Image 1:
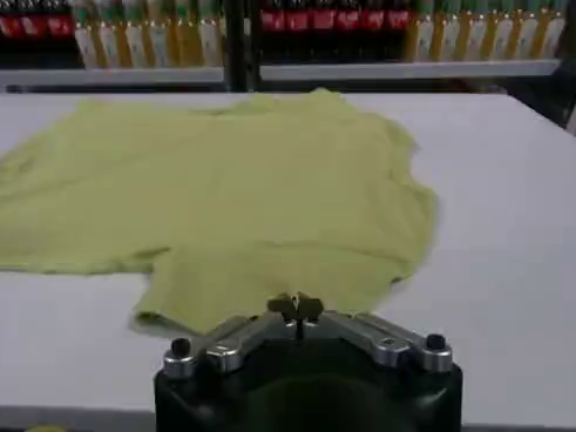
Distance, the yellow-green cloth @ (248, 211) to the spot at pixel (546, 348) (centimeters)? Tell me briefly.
Estimated: 25 centimeters.
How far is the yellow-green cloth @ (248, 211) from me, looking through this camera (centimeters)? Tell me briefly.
Around 37 centimeters.
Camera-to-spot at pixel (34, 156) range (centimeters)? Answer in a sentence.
It's roughly 48 centimeters from the lens.
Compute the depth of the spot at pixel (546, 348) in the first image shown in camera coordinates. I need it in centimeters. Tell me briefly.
Looks like 24 centimeters.
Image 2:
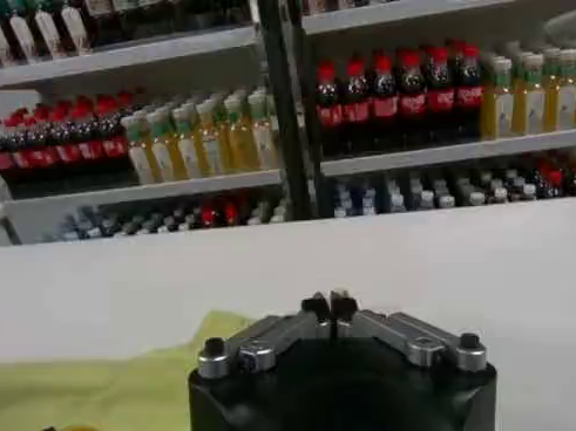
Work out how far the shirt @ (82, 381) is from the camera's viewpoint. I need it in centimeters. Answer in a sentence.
The depth is 34 centimeters.
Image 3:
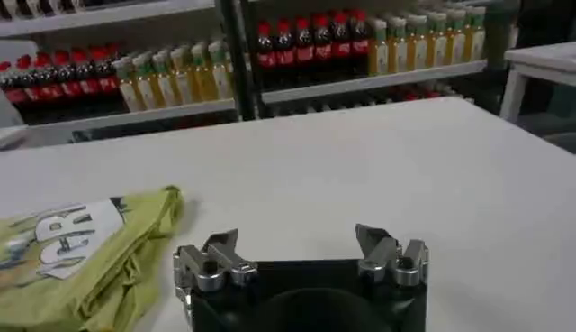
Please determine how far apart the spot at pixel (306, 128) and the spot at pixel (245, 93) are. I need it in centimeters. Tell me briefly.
approx 53 centimeters
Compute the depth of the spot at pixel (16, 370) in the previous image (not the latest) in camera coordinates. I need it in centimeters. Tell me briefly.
37 centimeters from the camera.
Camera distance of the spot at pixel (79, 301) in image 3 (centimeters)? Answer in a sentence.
I'd estimate 25 centimeters.
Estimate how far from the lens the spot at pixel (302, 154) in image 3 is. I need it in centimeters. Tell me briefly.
Maybe 51 centimeters.
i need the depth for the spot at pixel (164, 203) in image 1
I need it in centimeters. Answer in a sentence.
The spot at pixel (164, 203) in image 1 sits about 38 centimeters away.
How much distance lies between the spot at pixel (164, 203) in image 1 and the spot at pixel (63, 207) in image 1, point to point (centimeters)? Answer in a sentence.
It comes to 10 centimeters.
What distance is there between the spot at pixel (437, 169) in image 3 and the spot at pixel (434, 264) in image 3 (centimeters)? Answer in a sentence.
The distance is about 18 centimeters.
